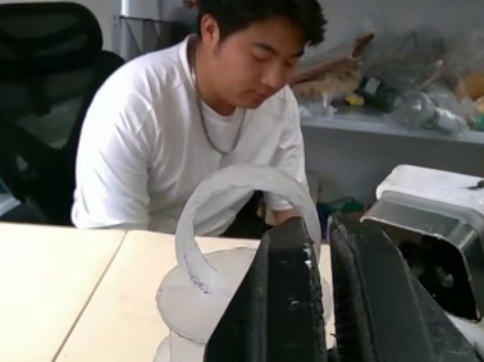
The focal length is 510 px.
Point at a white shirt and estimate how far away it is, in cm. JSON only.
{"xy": [145, 150], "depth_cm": 85.6}
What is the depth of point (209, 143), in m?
0.93
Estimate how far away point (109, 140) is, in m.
0.84
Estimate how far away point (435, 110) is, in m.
1.53
